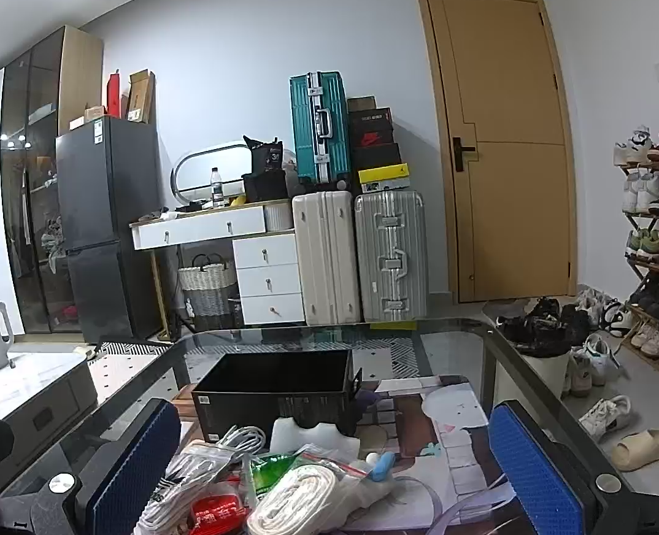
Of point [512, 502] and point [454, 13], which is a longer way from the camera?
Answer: Point [454, 13].
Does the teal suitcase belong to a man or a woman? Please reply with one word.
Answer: Unknown
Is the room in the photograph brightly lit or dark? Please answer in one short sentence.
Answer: The room is brightly lit.
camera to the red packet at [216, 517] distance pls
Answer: 0.25 m.
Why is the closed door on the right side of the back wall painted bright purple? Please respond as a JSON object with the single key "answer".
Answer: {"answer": "The door is not purple; it is a tan, wood-like colour."}
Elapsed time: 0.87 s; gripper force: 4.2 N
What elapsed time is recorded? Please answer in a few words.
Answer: 0.87 s
